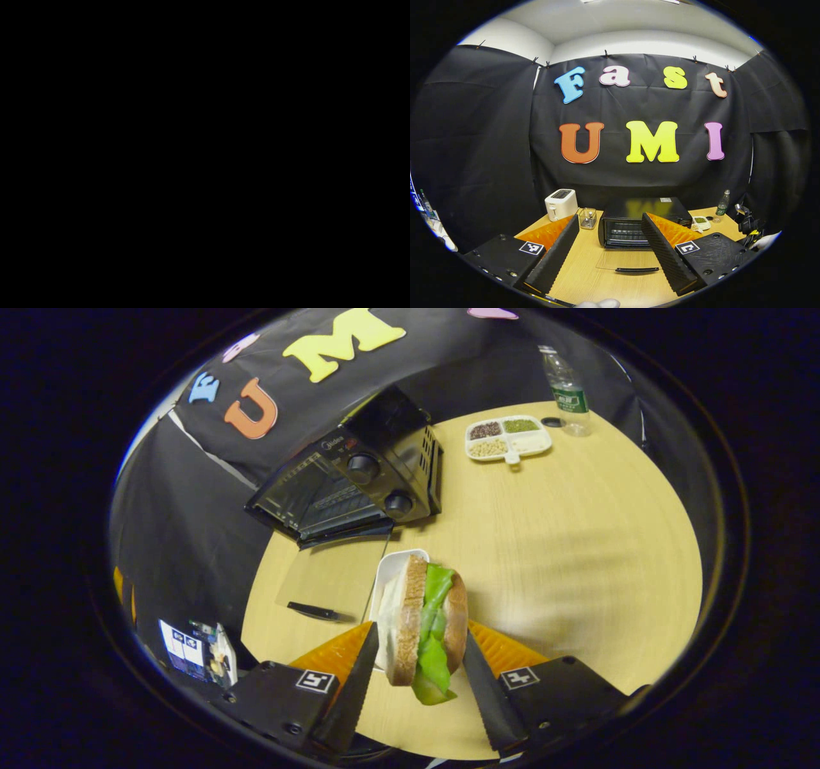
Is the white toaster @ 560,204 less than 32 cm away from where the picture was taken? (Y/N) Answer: N
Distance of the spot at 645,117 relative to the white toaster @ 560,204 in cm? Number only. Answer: 77.8
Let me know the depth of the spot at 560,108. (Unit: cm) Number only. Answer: 92.4
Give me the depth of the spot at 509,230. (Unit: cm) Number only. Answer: 59.5
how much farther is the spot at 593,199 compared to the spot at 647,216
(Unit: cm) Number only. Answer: 72.5
